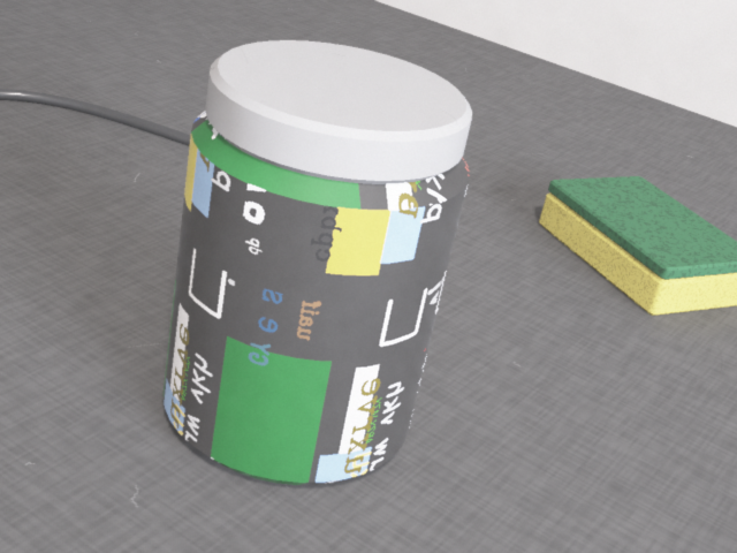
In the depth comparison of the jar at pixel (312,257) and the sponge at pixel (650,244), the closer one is the jar.
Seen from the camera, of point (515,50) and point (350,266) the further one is point (515,50).
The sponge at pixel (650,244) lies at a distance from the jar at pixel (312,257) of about 9 inches.
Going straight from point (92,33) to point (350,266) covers 17 inches.
